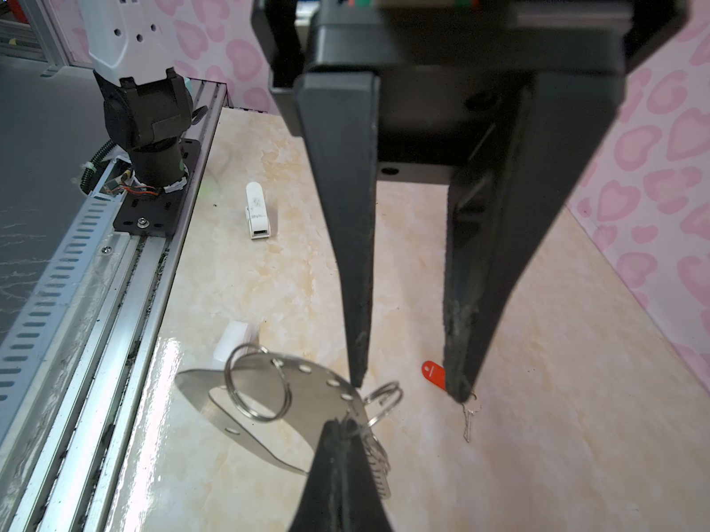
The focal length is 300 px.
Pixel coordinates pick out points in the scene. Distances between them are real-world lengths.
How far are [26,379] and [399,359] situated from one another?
0.366 metres

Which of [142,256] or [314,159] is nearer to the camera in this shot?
[314,159]

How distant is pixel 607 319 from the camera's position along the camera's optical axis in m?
0.478

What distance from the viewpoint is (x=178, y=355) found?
0.300 m

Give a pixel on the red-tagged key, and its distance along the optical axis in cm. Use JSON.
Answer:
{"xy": [432, 373], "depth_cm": 35.3}

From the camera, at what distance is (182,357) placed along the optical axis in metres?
0.300

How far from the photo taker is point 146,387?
0.277 metres

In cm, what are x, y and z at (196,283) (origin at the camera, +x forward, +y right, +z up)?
(35.2, -19.3, -2.0)

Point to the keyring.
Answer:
(315, 411)

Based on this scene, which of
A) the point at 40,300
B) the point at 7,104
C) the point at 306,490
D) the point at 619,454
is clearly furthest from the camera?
the point at 7,104

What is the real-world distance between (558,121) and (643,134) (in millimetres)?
694

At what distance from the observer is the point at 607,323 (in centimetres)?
47.3

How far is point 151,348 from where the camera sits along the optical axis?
0.300 meters

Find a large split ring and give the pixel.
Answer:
(257,417)

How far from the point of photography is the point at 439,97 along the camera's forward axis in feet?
0.255

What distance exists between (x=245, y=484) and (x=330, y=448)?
0.236m

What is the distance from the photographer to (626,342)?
460 mm

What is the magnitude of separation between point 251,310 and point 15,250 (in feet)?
0.902

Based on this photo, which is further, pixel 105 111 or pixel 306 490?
pixel 105 111

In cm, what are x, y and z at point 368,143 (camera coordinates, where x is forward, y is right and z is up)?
(7.2, 0.3, 2.8)
